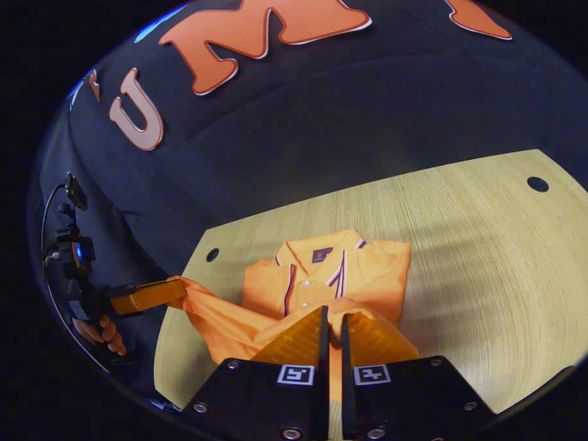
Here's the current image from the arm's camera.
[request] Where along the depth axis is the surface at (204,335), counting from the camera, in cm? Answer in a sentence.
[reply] Relative to the camera, the surface at (204,335) sits at a depth of 22.6 cm.
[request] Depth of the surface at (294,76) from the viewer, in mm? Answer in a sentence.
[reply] The surface at (294,76) has a depth from the camera of 288 mm.
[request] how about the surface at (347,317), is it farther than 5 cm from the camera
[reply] Yep
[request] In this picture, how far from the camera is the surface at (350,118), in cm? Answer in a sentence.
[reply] The surface at (350,118) lies at roughly 32.9 cm from the camera.
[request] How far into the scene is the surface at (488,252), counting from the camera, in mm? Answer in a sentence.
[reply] The estimated depth of the surface at (488,252) from the camera is 181 mm.
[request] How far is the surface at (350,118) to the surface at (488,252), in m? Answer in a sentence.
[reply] The distance from the surface at (350,118) to the surface at (488,252) is 0.340 m.
